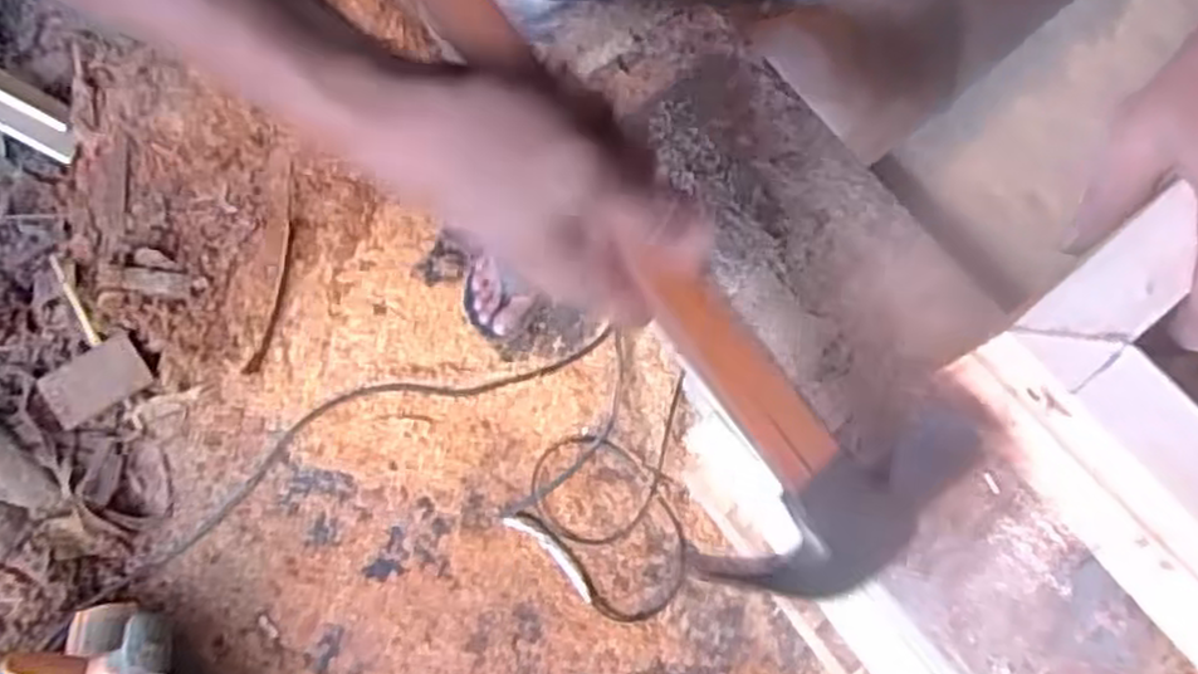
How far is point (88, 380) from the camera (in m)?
1.234
